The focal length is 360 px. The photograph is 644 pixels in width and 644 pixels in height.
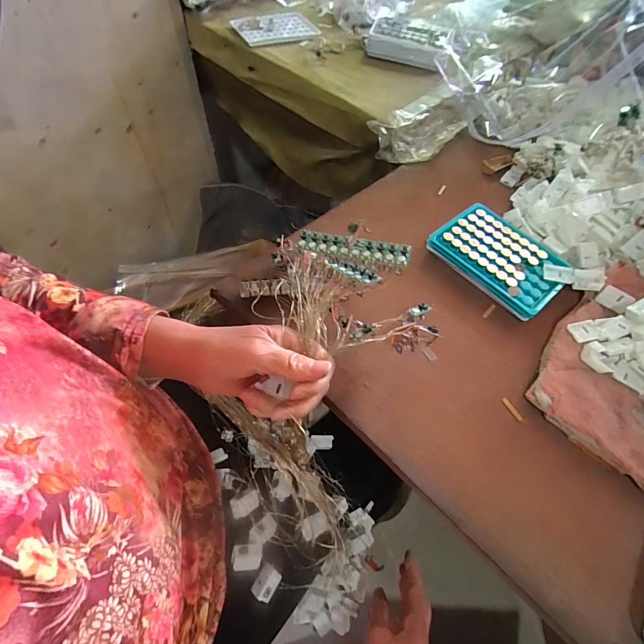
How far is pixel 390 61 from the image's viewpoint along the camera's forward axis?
579 mm

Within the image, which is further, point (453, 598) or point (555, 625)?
point (453, 598)

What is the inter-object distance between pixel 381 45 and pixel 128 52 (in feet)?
1.38

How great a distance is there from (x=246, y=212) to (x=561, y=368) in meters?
0.75

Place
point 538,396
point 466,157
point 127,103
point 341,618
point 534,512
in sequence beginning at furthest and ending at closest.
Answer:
point 127,103 → point 466,157 → point 341,618 → point 538,396 → point 534,512

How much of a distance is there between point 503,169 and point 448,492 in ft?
1.42

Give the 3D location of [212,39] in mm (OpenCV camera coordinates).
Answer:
(-191, -491, 623)

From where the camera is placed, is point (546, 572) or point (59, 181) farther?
point (59, 181)

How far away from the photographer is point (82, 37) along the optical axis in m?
0.55

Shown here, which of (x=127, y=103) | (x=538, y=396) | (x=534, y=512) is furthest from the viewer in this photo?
(x=127, y=103)

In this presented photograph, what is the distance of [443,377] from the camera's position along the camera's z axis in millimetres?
323

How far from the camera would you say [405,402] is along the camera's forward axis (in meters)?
0.31

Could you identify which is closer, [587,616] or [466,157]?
[587,616]

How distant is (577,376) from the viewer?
31.7 cm

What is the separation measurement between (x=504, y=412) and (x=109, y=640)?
305mm

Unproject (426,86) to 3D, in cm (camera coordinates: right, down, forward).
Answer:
(16.2, -36.3, 55.3)

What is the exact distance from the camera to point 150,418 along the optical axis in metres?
0.28

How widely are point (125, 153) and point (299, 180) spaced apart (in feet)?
1.10

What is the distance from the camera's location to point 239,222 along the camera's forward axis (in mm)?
887

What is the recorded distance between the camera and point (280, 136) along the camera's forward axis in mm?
655

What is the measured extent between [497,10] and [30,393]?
917 millimetres

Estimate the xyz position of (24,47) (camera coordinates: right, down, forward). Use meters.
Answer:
(-0.418, -0.387, 0.504)

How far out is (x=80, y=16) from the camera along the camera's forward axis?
21.24 inches
